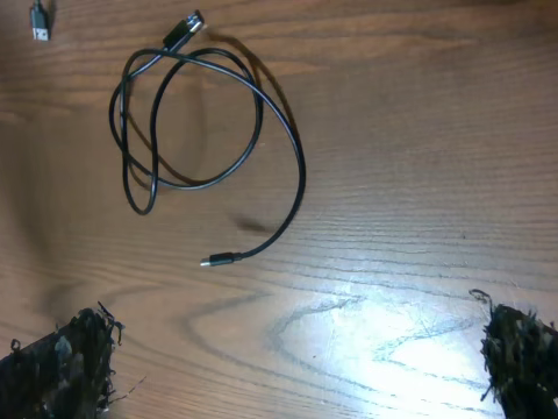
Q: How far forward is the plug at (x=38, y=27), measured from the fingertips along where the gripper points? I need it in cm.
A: The fingertips would draw even with the plug at (x=38, y=27) after a forward move of 34.7 cm.
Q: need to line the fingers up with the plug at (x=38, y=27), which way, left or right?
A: For alignment with the plug at (x=38, y=27), the direction of travel is left.
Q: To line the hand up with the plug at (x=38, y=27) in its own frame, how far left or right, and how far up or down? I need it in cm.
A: The sideways and vertical offset from the gripper's axis to the plug at (x=38, y=27) is 25.7 cm left and 8.0 cm up.
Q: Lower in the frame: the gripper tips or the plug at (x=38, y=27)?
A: In the frame, the gripper tips appear lower than the plug at (x=38, y=27).
